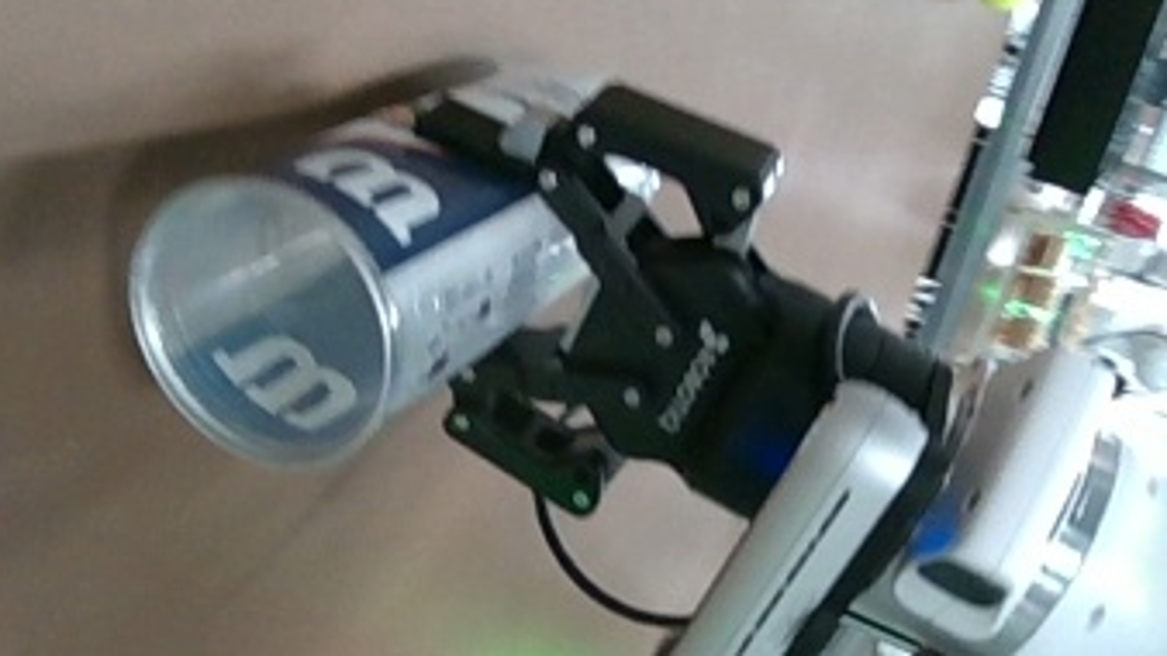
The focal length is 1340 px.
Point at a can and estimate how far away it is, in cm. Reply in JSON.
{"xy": [312, 295], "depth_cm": 34.0}
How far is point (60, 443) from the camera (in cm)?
36.1
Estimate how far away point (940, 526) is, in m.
0.416
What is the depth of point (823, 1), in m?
0.852
